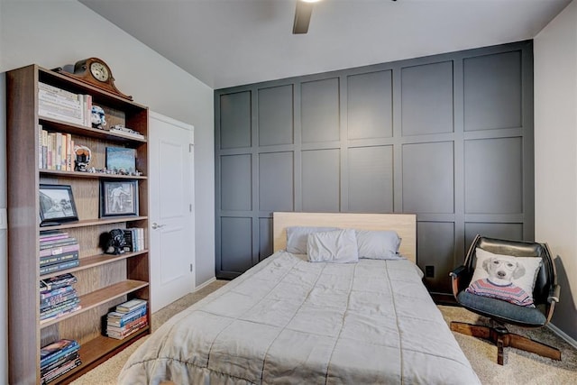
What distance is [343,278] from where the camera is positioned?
2178 millimetres

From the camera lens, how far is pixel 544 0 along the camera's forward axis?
2105 millimetres

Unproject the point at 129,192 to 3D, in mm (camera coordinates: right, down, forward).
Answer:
(-1404, 0, 2348)

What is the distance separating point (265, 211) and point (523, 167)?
2.93 m

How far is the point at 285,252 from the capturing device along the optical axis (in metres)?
3.06

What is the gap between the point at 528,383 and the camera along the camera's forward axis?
1.71m

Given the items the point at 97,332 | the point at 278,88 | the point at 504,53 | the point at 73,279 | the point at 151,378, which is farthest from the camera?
the point at 278,88

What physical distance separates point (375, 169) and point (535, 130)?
155 centimetres

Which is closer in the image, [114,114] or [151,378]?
[151,378]

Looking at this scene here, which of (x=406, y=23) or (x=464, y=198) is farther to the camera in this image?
(x=464, y=198)

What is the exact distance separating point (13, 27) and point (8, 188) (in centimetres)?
106

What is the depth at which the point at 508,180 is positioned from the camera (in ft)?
9.13

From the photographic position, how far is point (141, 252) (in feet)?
7.60

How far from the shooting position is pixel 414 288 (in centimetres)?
195

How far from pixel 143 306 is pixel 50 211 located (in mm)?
1092

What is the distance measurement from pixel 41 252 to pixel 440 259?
139 inches

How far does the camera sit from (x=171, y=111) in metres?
3.11

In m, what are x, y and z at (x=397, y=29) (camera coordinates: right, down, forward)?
(1.01, -1.52, 2.48)

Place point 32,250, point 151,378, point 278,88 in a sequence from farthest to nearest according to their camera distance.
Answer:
point 278,88 > point 32,250 > point 151,378

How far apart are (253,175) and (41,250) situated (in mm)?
2399

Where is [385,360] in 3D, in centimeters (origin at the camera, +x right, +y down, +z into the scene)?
(40, 70, 111)

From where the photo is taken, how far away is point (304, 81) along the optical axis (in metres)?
3.47

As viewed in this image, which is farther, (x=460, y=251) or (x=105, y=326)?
(x=460, y=251)
